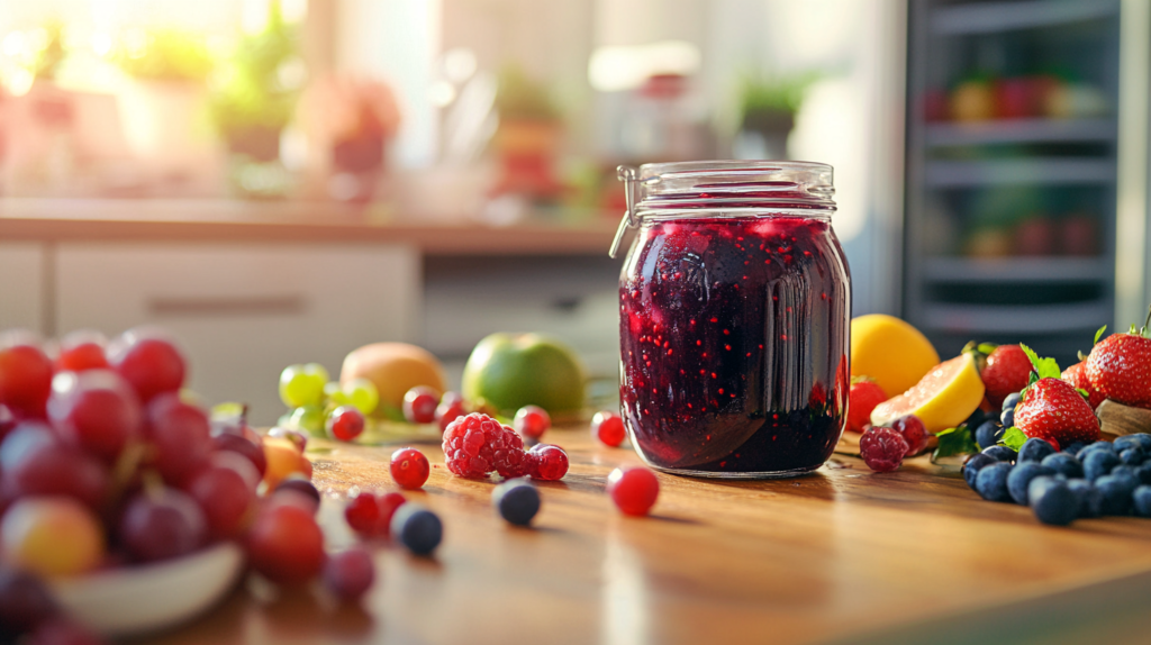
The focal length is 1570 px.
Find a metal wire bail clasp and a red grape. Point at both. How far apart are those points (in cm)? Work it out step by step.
Metal wire bail clasp: pixel (631, 206), depth ≈ 63.2 cm
Red grape: pixel (94, 411), depth ≈ 42.1 cm
Offset across the image ≈ 16.8 cm
Depth offset = 63.2 - 42.1 = 21.1 cm
Total distance = √(offset across the image² + depth offset²) = √(16.8² + 21.1²) = 27.0 cm
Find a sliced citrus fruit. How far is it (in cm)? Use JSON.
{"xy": [937, 397], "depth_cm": 63.7}
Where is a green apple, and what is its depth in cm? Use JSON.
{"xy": [525, 374], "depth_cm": 79.8}
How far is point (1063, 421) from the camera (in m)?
0.572
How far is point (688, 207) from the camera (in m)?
0.603
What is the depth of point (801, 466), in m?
0.599
